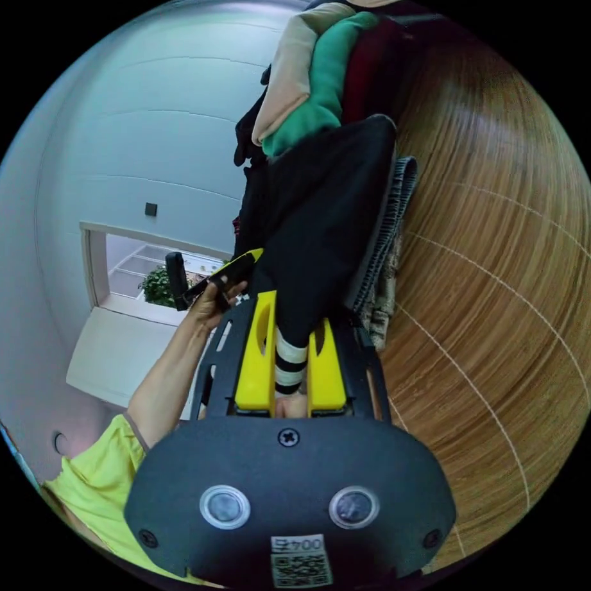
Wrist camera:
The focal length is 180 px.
Need depth of the surface at <446, 235> from the camera. (Unit: meters) Use a full sentence.
The depth of the surface at <446, 235> is 0.138 metres.
Need depth of the surface at <146, 352> from the camera. (Unit: meters) Use a full sentence.
The depth of the surface at <146, 352> is 1.068 metres.
Need depth of the surface at <433, 229> from the camera. (Unit: meters) Use a full sentence.
The depth of the surface at <433, 229> is 0.152 metres.
Need depth of the surface at <392, 446> from the camera. (Unit: meters) Use a full sentence.
The depth of the surface at <392, 446> is 0.038 metres.
Need depth of the surface at <360, 395> from the camera. (Unit: meters) Use a full sentence.
The depth of the surface at <360, 395> is 0.060 metres.
Need depth of the surface at <439, 307> from the camera. (Unit: meters) Use a full sentence.
The depth of the surface at <439, 307> is 0.138 metres.
Find out if the surface at <435, 187> is farther than 0.3 metres from the camera
Yes or no?
no
What is the direct line distance between the surface at <433, 229> and the surface at <435, 187> in meters? Use a full sentence.
As the crow flies, the surface at <433, 229> to the surface at <435, 187> is 0.057 metres.
